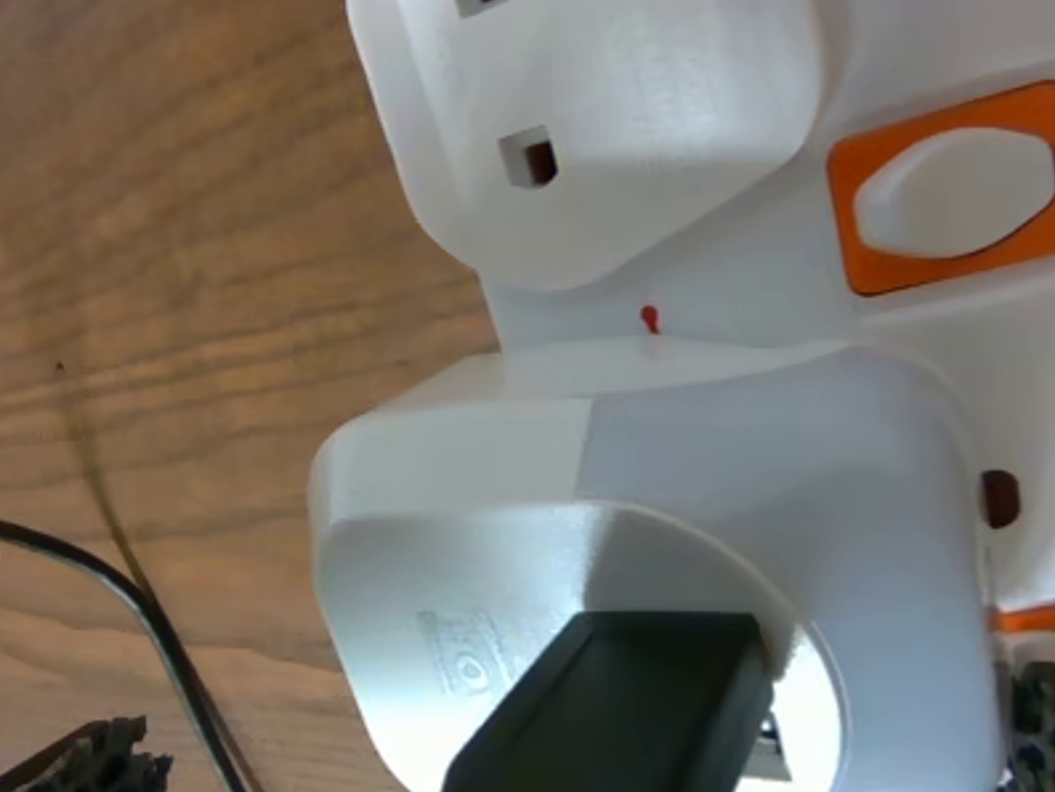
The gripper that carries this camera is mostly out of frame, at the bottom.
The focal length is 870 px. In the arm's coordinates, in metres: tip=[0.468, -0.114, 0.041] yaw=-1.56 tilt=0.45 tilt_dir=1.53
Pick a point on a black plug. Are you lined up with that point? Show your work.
Black plug: pixel (612, 756)
Spot straight below the gripper: (684, 549)
Offset right in the image ≈ 0.018 m (measured in the arm's xy plane; from this camera angle, the point appears left of the landing spot)
Offset up in the image ≈ 0.031 m (measured in the arm's xy plane; from this camera angle, the point appears below the landing spot)
Image right, in the arm's axes = (cos(yaw), sin(yaw)) = (cos(-1.56), sin(-1.56)) = (0.011, -1.000)
Image up, in the arm's axes = (-sin(yaw), cos(yaw)) = (1.000, 0.011)
Move = offset right * image right + offset up * image up = 0.018 * (0.011, -1.000) + 0.031 * (1.000, 0.011) = (0.031, -0.018) m
New position = tip + move = (0.468, -0.114) + (0.031, -0.018) = (0.499, -0.132) m
Distance to move = sqrt(0.031^2 + (-0.018)^2) = 0.036 m
Lined up (within 0.02 m)? 0.036 >= 0.02, so no
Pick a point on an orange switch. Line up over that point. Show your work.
Orange switch: pixel (960, 192)
Spot straight below the gripper: (684, 549)
Offset right in the image ≈ 0.032 m
Offset up in the image ≈ 0.060 m
Image right, in the arm's axes = (cos(yaw), sin(yaw)) = (cos(-1.56), sin(-1.56)) = (0.011, -1.000)
Image up, in the arm's axes = (-sin(yaw), cos(yaw)) = (1.000, 0.011)
Move = offset right * image right + offset up * image up = 0.032 * (0.011, -1.000) + 0.060 * (1.000, 0.011) = (0.060, -0.031) m
New position = tip + move = (0.468, -0.114) + (0.060, -0.031) = (0.528, -0.145) m
Distance to move = sqrt(0.060^2 + (-0.031)^2) = 0.068 m
Lined up before the move (within 0.02 m)? 0.068 >= 0.02, so no
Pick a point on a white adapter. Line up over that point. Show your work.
White adapter: pixel (657, 586)
Spot straight below the gripper: (684, 549)
Offset right in the image ≈ 0.015 m (measured in the arm's xy plane; from this camera angle, the point appears left of the landing spot)
Offset up in the image ≈ 0.032 m (measured in the arm's xy plane; from this camera angle, the point appears below the landing spot)
Image right, in the arm's axes = (cos(yaw), sin(yaw)) = (cos(-1.56), sin(-1.56)) = (0.011, -1.000)
Image up, in the arm's axes = (-sin(yaw), cos(yaw)) = (1.000, 0.011)
Move = offset right * image right + offset up * image up = 0.015 * (0.011, -1.000) + 0.032 * (1.000, 0.011) = (0.032, -0.015) m
New position = tip + move = (0.468, -0.114) + (0.032, -0.015) = (0.500, -0.129) m
Distance to move = sqrt(0.032^2 + (-0.015)^2) = 0.035 m
Lined up before the move (within 0.02 m)? 0.035 >= 0.02, so no
